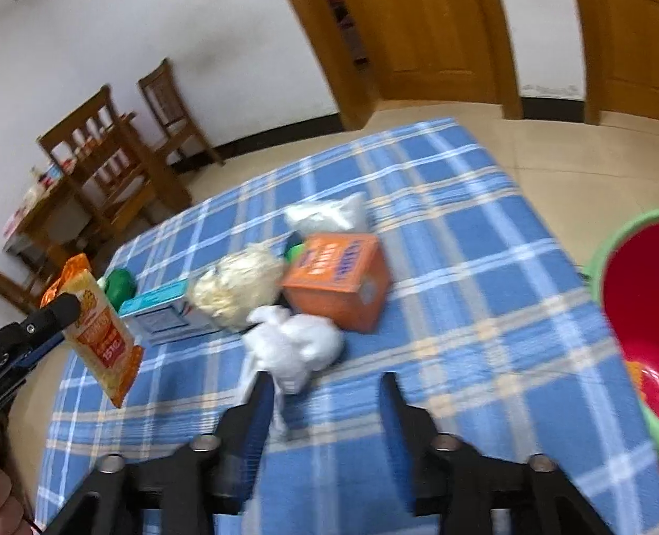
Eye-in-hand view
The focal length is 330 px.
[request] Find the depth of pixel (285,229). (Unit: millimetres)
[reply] Close to 314 mm.
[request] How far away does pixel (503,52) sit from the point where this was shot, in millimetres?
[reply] Estimated at 1110 mm.
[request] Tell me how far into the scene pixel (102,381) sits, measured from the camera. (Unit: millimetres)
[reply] Approximately 176 mm.
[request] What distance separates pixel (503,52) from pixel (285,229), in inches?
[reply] I'd say 59.7 in.
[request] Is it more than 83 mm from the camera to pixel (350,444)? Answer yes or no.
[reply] Yes.
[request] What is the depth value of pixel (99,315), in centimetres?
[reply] It's 17.3 cm away.
